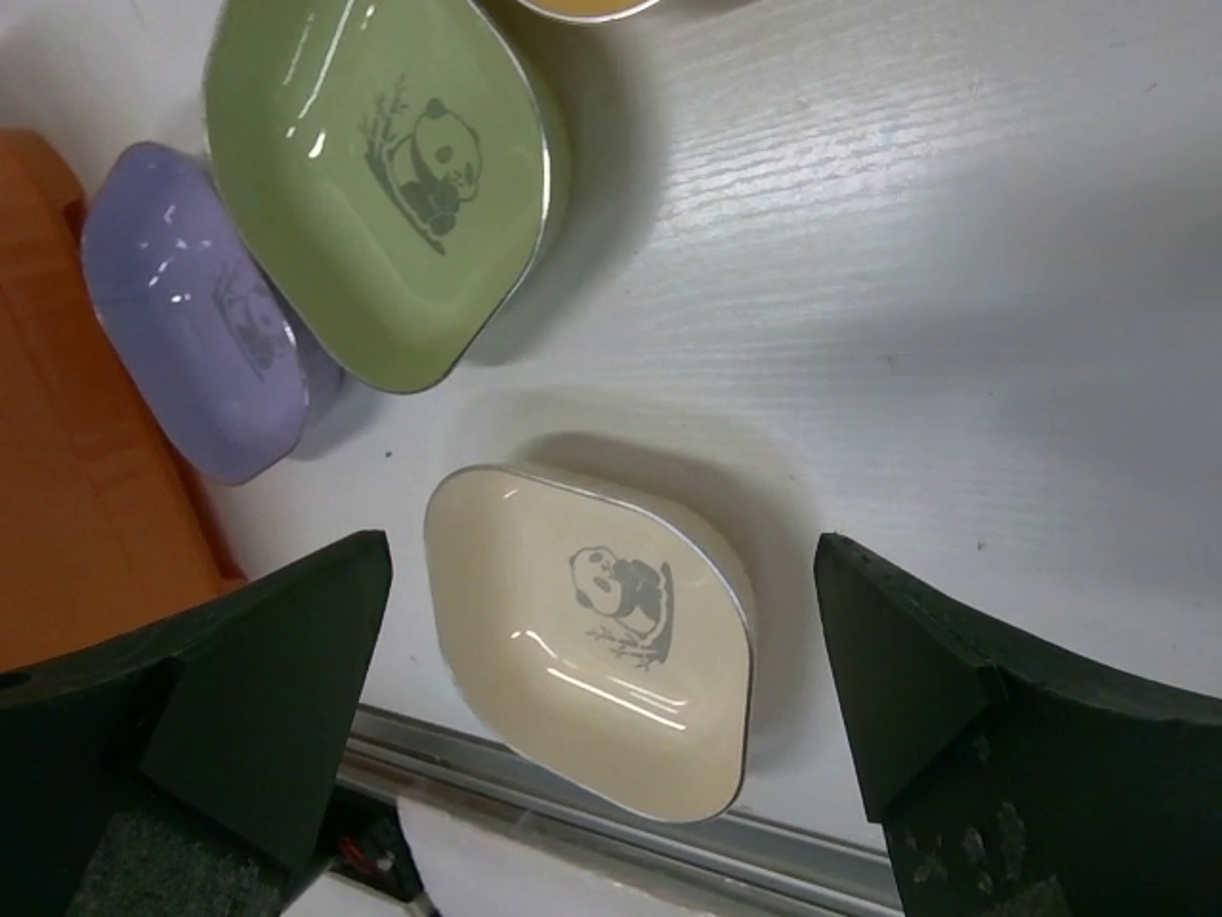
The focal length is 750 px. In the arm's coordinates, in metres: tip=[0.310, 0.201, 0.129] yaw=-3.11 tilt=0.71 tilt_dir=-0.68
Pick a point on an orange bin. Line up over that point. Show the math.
Orange bin: pixel (111, 549)
Going straight down, the gripper lands at: (806, 391)
Error right in the picture ≈ -0.356 m
Error up in the picture ≈ -0.140 m
Picture right, in the arm's axes = (cos(yaw), sin(yaw)) = (cos(-3.11), sin(-3.11)) = (-1.000, -0.032)
Picture up, in the arm's axes = (-sin(yaw), cos(yaw)) = (0.032, -1.000)
Move = error right × picture right + error up × picture up = -0.356 × (-1.000, -0.032) + (-0.140) × (0.032, -1.000) = (0.352, 0.151) m
Goal = tip + move = (0.310, 0.201) + (0.352, 0.151) = (0.662, 0.352) m
Length of the move = √(0.352² + 0.151²) = 0.383 m
Lined up to begin with (within 0.02 m)? 0.383 ≥ 0.02, so no
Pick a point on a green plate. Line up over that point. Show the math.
Green plate: pixel (388, 144)
Going straight down, the gripper lands at: (806, 391)
Error right in the picture ≈ -0.168 m
Error up in the picture ≈ 0.068 m
Picture right, in the arm's axes = (cos(yaw), sin(yaw)) = (cos(-3.11), sin(-3.11)) = (-1.000, -0.032)
Picture up, in the arm's axes = (-sin(yaw), cos(yaw)) = (0.032, -1.000)
Move = error right × picture right + error up × picture up = -0.168 × (-1.000, -0.032) + 0.068 × (0.032, -1.000) = (0.170, -0.063) m
Goal = tip + move = (0.310, 0.201) + (0.170, -0.063) = (0.480, 0.138) m
Length of the move = √(0.170² + (-0.063)²) = 0.181 m
Lined up to begin with (within 0.02 m)? 0.181 ≥ 0.02, so no
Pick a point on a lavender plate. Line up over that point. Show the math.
Lavender plate: pixel (231, 373)
Going straight down, the gripper lands at: (806, 391)
Error right in the picture ≈ -0.306 m
Error up in the picture ≈ -0.046 m (measured parallel to the ground, though from here the point appears above the landing spot)
Picture right, in the arm's axes = (cos(yaw), sin(yaw)) = (cos(-3.11), sin(-3.11)) = (-1.000, -0.032)
Picture up, in the arm's axes = (-sin(yaw), cos(yaw)) = (0.032, -1.000)
Move = error right × picture right + error up × picture up = -0.306 × (-1.000, -0.032) + (-0.046) × (0.032, -1.000) = (0.305, 0.056) m
Goal = tip + move = (0.310, 0.201) + (0.305, 0.056) = (0.615, 0.257) m
Length of the move = √(0.305² + 0.056²) = 0.310 m
Lined up to begin with (within 0.02 m)? 0.310 ≥ 0.02, so no
